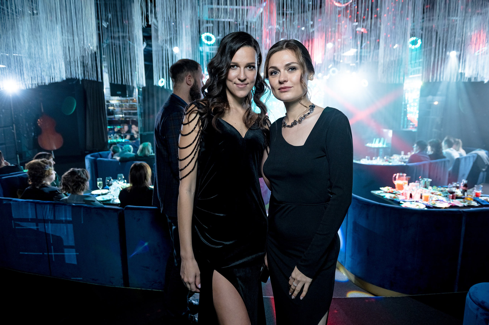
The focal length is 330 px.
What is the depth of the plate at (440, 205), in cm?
326.1
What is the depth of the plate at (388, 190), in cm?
385.1
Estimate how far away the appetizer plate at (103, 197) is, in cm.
363.2
